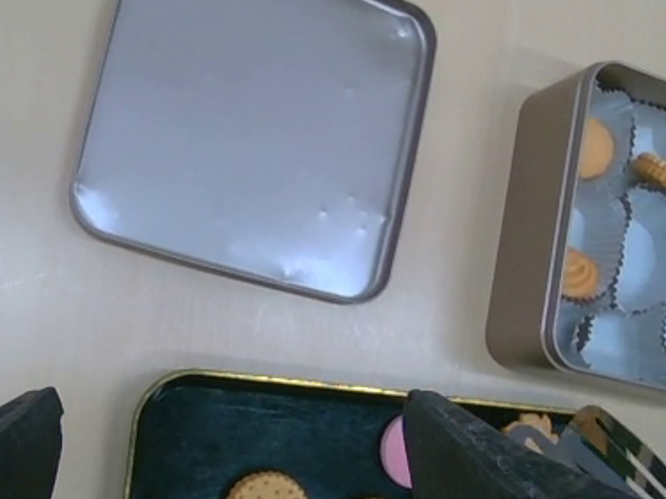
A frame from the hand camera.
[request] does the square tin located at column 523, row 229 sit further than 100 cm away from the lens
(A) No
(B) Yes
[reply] (A) No
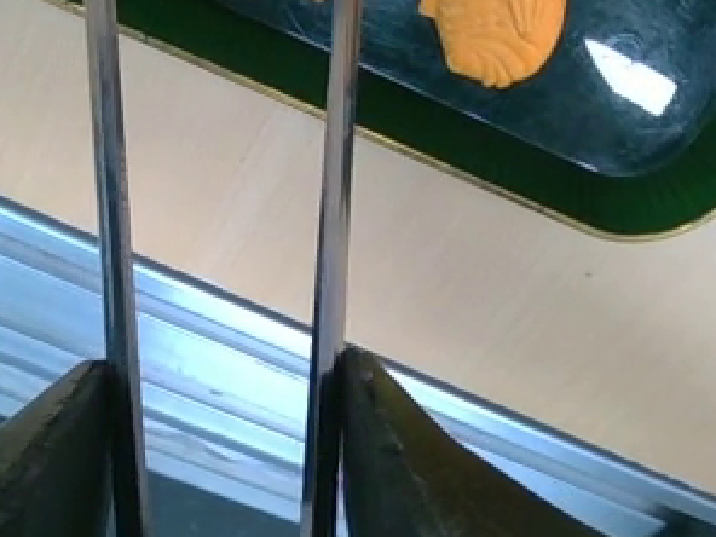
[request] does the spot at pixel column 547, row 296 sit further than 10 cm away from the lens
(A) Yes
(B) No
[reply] (A) Yes
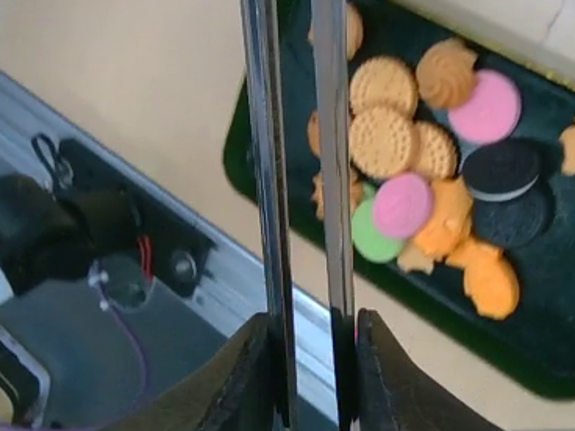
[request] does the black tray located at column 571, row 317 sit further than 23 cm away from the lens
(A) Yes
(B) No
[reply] (A) Yes
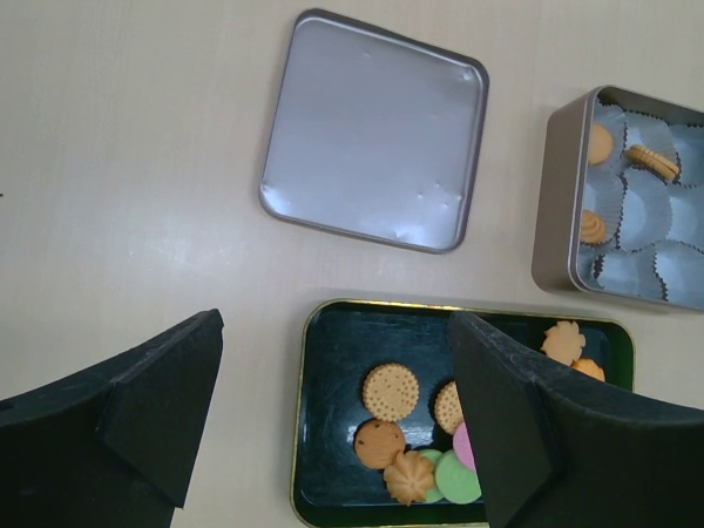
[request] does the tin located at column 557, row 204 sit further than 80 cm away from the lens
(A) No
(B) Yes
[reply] (A) No
